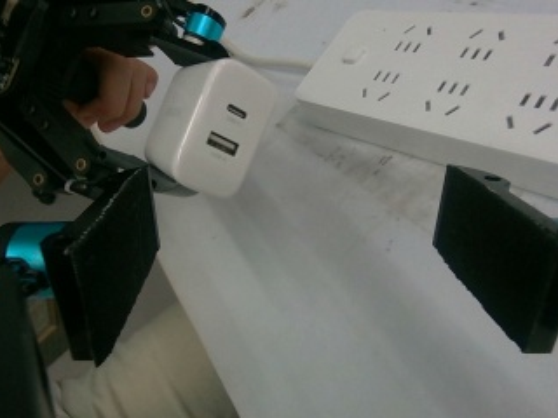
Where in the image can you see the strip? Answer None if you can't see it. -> (490, 87)
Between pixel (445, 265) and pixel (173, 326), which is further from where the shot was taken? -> Pixel (173, 326)
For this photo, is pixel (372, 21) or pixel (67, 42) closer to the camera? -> Pixel (67, 42)
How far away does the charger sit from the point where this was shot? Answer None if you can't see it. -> 0.136 meters
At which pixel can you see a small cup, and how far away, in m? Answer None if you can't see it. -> None
